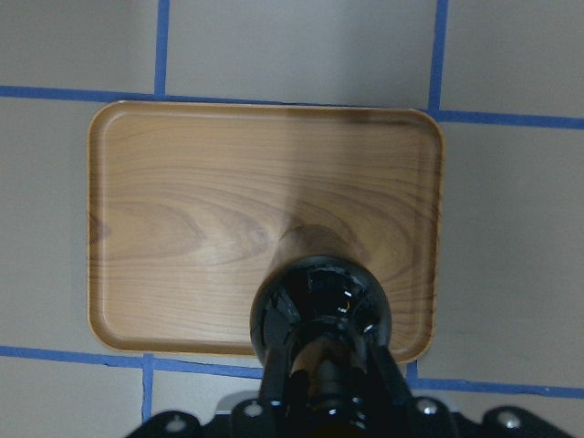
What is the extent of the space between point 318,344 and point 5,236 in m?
0.365

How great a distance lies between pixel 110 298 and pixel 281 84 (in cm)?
25.0

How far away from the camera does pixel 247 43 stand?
37.2 cm

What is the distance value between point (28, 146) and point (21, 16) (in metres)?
0.116

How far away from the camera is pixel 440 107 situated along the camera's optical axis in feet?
1.220

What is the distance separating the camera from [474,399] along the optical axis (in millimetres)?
389

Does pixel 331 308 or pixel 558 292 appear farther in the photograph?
pixel 558 292

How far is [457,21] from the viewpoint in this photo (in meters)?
0.367

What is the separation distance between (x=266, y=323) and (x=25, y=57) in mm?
352

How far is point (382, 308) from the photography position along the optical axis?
197mm

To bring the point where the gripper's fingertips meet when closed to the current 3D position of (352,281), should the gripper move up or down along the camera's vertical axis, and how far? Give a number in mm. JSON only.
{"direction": "up", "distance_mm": 29}

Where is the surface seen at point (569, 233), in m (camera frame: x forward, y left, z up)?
(0.376, -0.245, -0.013)

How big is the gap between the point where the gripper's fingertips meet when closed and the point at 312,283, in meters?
0.043

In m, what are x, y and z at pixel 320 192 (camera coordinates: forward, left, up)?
(0.377, -0.022, 0.023)

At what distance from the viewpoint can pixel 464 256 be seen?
0.380 metres

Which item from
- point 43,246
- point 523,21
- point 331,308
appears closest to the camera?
point 331,308

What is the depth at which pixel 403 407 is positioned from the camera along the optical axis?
0.381 ft

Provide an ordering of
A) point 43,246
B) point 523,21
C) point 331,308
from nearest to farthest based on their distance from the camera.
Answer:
point 331,308 < point 523,21 < point 43,246

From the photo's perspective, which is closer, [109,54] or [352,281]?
[352,281]

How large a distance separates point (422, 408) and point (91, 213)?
35.3cm

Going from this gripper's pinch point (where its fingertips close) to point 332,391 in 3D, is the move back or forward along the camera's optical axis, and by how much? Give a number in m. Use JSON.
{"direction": "back", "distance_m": 0.036}

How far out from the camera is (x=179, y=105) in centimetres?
37.5

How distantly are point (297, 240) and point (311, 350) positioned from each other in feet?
0.514

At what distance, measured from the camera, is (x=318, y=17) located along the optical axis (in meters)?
0.370

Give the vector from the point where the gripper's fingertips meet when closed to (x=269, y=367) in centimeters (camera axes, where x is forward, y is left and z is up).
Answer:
(-1.9, 2.1, 0.8)

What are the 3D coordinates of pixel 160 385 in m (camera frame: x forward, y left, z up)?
(0.396, 0.128, -0.157)

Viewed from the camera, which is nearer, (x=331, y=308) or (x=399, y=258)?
(x=331, y=308)
